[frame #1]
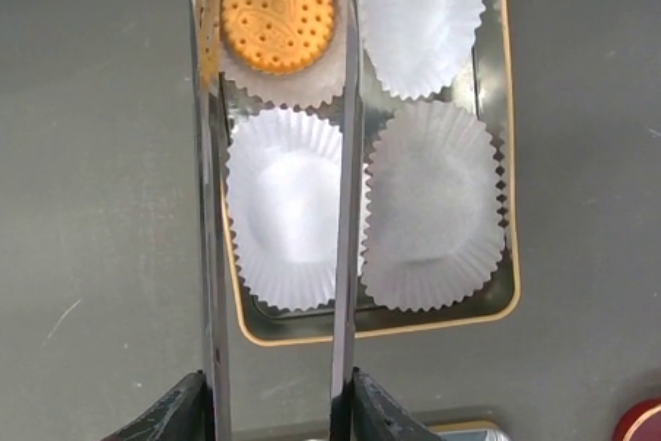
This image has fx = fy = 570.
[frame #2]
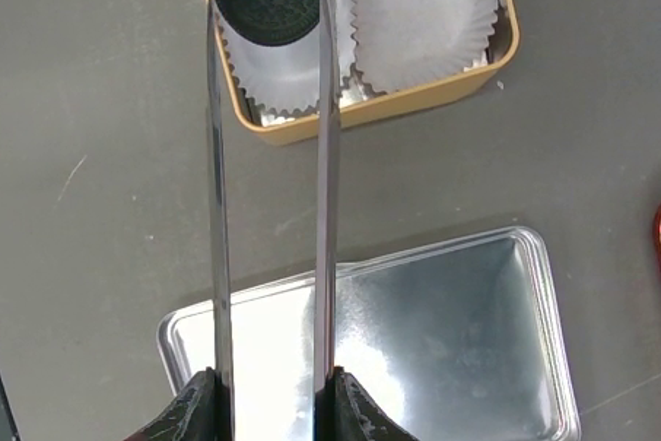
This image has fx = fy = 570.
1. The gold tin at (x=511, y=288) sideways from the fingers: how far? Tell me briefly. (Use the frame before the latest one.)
0.09 metres right or so.
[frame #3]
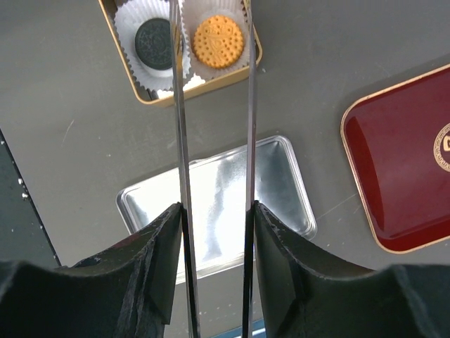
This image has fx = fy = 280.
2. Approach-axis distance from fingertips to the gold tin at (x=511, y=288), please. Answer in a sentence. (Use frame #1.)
It's 0.07 metres.
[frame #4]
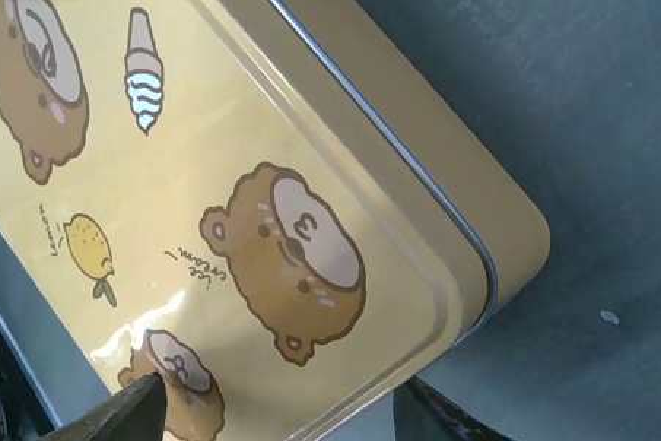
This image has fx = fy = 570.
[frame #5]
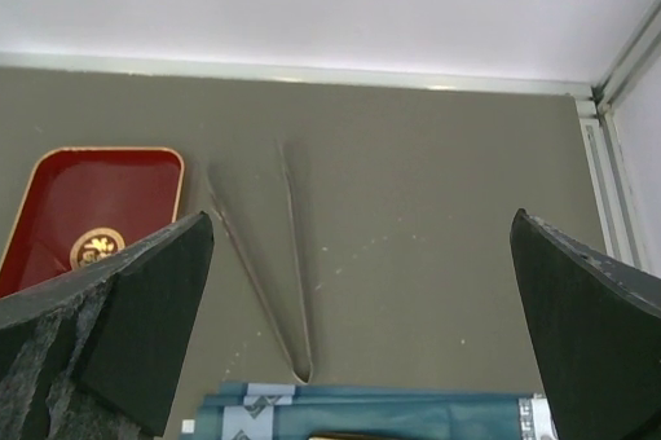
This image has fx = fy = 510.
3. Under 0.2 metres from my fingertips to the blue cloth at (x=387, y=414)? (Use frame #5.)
No
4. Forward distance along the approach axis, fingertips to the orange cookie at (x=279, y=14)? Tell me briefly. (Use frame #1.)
Approximately 0.17 metres.
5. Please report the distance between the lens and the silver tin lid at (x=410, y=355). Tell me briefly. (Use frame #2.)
Roughly 0.29 metres from the viewpoint.
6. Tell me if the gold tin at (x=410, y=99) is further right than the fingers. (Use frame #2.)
Yes
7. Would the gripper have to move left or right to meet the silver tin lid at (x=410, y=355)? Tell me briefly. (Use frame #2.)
Should be right.
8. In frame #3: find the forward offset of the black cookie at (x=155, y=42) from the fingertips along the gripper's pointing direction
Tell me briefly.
Something like 0.18 metres.
